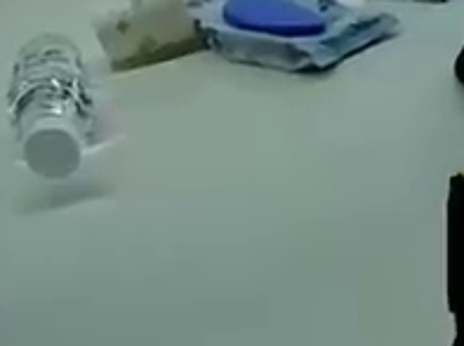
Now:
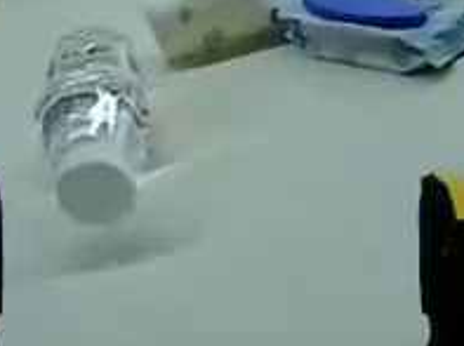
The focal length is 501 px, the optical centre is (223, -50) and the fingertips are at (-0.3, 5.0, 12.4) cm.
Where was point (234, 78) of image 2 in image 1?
[163, 78]
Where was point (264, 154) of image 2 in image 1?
[181, 133]
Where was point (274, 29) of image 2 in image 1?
[197, 37]
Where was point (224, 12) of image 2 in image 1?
[156, 24]
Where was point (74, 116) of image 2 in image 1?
[36, 103]
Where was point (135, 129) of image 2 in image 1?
[82, 117]
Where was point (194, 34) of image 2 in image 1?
[131, 41]
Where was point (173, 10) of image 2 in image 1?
[113, 22]
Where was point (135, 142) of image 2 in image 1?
[82, 126]
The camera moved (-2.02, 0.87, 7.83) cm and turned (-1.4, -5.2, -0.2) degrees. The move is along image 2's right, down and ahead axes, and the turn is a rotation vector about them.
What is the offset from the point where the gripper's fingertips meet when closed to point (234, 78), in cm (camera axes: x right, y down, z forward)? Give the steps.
In image 1: (163, 78)
Lens distortion: too large to triangulate
Depth ≈ 33.1 cm
Right of the camera ≈ 0.7 cm
Down from the camera ≈ 8.7 cm
Offset = (right, down, depth) - fingertips = (0.7, 8.7, 33.1) - (-0.3, 5.0, 12.4) = (1.0, 3.7, 20.7) cm
Between the fingers? no
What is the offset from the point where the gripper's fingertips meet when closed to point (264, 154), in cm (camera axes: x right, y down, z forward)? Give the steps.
In image 1: (181, 133)
Lens distortion: too large to triangulate
Depth ≈ 23.1 cm
Right of the camera ≈ 2.0 cm
Down from the camera ≈ 10.0 cm
Offset = (right, down, depth) - fingertips = (2.0, 10.0, 23.1) - (-0.3, 5.0, 12.4) = (2.3, 5.0, 10.7) cm
Between the fingers? no
